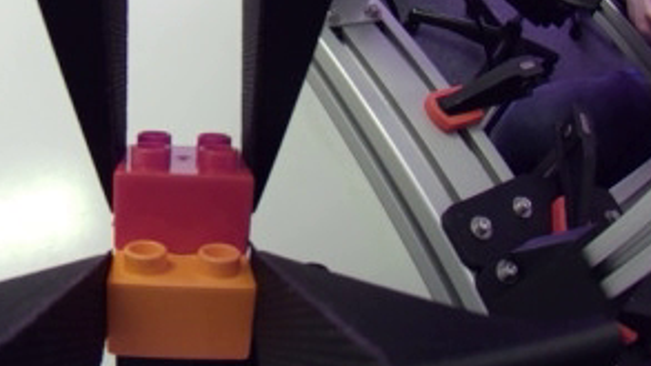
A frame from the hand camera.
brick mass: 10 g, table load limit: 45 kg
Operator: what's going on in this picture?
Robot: black gripper fingers are around a red toy brick and an orange toy brick over a pale surface, with a metal frame and some clamps off to the right.
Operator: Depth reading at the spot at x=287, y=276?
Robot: 89 mm
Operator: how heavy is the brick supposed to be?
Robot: 10 g
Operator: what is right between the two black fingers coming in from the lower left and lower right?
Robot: an orange toy brick
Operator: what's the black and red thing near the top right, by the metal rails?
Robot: a clamp
